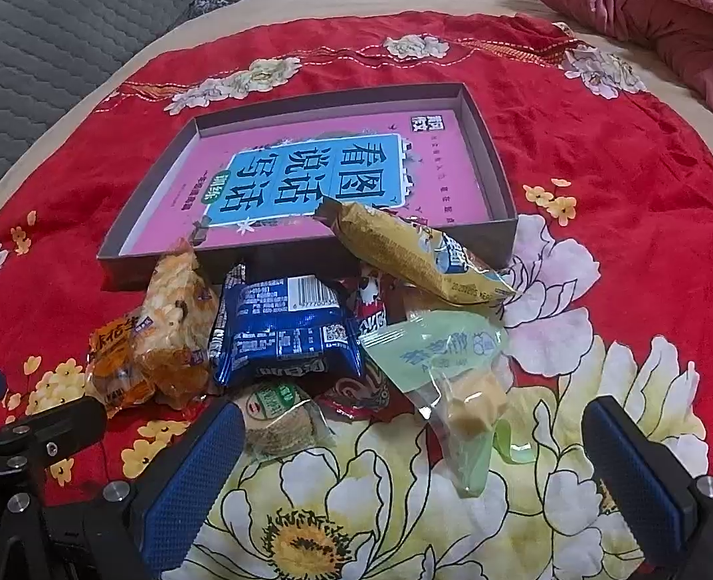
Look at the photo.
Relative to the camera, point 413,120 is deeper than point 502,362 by 0.18 m.
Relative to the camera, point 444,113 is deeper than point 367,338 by 0.18 m.
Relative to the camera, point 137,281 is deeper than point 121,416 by 0.07 m.
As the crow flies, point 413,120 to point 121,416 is 0.36 m.
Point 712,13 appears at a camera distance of 0.33 m.
